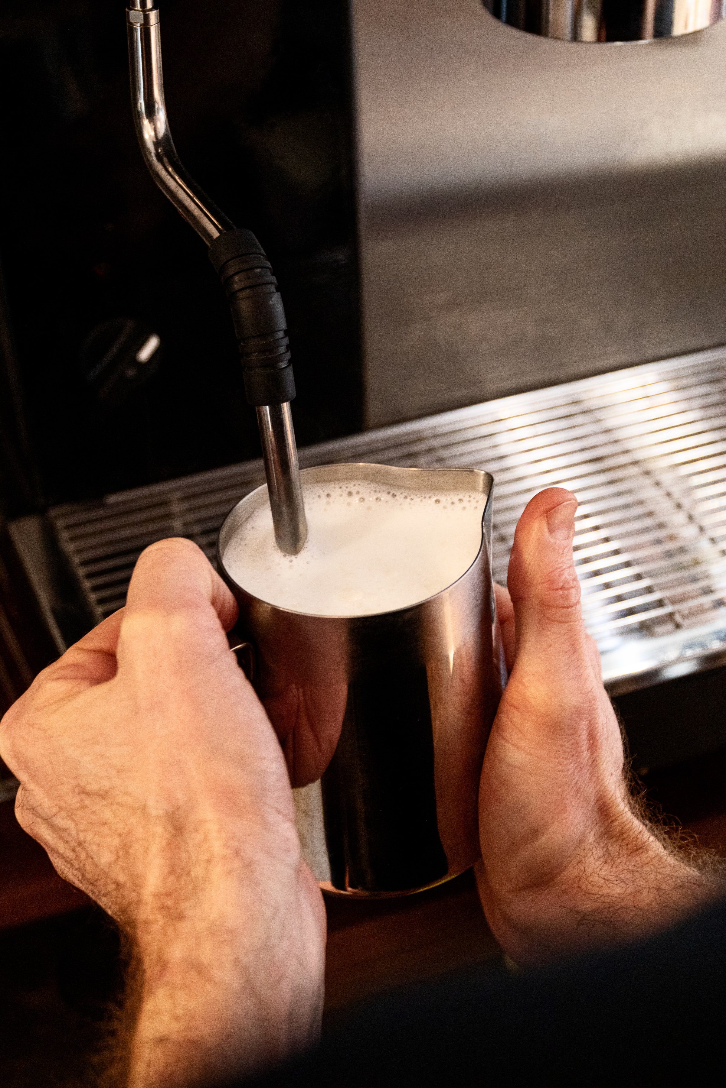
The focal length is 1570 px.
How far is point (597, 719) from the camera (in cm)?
54.4
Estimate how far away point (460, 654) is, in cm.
47.6
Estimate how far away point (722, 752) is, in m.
0.64
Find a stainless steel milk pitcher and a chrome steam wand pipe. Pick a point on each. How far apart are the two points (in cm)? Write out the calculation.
Stainless steel milk pitcher: pixel (381, 709), depth: about 46.7 cm
Chrome steam wand pipe: pixel (282, 475), depth: about 48.7 cm
Offset in the image plane: about 7.7 cm
Depth offset = 48.7 - 46.7 = 2.0 cm
Straight-line distance = sqrt(offset in the image plane^2 + depth offset^2) = sqrt(7.7^2 + 2.0^2) = 8.0 cm
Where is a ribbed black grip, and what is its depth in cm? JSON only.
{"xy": [255, 315], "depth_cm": 48.5}
